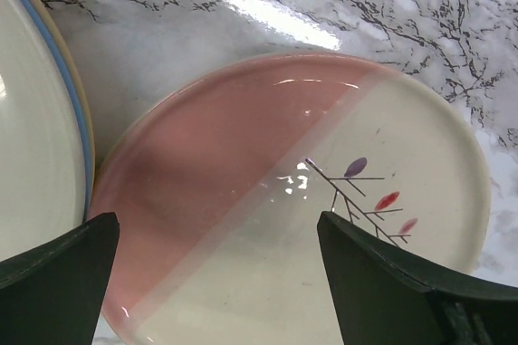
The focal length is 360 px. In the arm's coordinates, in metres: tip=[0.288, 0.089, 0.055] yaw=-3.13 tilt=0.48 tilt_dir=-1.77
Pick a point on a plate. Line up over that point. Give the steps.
Plate: pixel (219, 294)
Spot straight below the gripper: (212, 194)
Offset right in the image ≈ 0.002 m
Offset up in the image ≈ -0.065 m
Image right, in the arm's axes = (cos(yaw), sin(yaw)) = (cos(-3.13), sin(-3.13)) = (-1.000, -0.012)
Image up, in the arm's axes = (-sin(yaw), cos(yaw)) = (0.012, -1.000)
Move = offset right · image right + offset up · image up = 0.002 · (-1.000, -0.012) + (-0.065) · (0.012, -1.000) = (-0.003, 0.065) m
Goal = tip + move = (0.288, 0.089) + (-0.003, 0.065) = (0.285, 0.154) m
Length of the move = √((-0.003)² + 0.065²) = 0.065 m
Lined up to begin with (within 0.02 m)? 0.065 ≥ 0.02, so no
